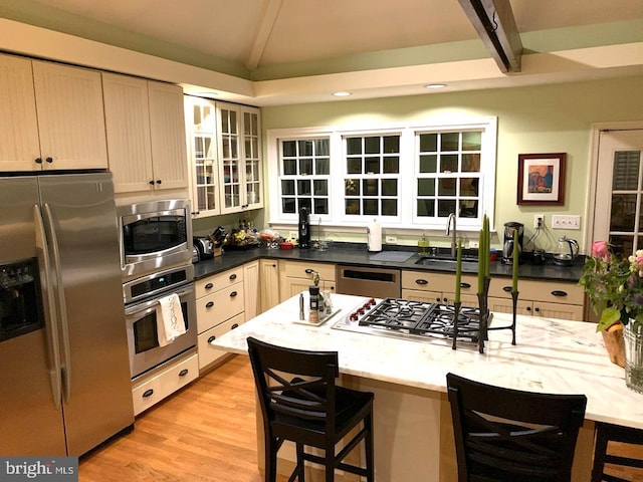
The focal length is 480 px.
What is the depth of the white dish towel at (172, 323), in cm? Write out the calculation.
Endpoints: (166, 296), (172, 342)
True size ≈ 33.4 cm
Size in the image = sqrt((172 - 166)^2 + (342 - 296)^2) = 46 px
Distance from the camera = focal length * true size / size in the image = 480 * 33.4 / 46 = 348.5 cm
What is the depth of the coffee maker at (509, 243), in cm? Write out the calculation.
Endpoints: (512, 221), (511, 262)
True size ≈ 34.8 cm
Size in the image = sqrt((512 - 511)^2 + (262 - 221)^2) = 41 px
Distance from the camera = focal length * true size / size in the image = 480 * 34.8 / 41 = 407.4 cm
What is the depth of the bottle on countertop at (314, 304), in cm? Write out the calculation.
Endpoints: (314, 285), (314, 323)
True size ≈ 20.4 cm
Size in the image = 323 - 285 = 38 px
Distance from the camera = focal length * true size / size in the image = 480 * 20.4 / 38 = 257.7 cm
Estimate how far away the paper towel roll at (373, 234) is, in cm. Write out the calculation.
Endpoints: (374, 219), (374, 252)
True size ≈ 31.3 cm
Size in the image = 252 - 219 = 33 px
Distance from the camera = focal length * true size / size in the image = 480 * 31.3 / 33 = 455.3 cm
